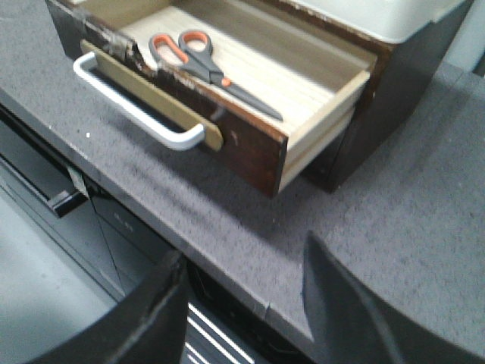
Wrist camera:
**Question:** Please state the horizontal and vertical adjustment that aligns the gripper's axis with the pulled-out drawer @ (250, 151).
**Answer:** right 0.004 meters, down 0.022 meters

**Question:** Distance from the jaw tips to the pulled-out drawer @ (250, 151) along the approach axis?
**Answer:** approx. 0.202 meters

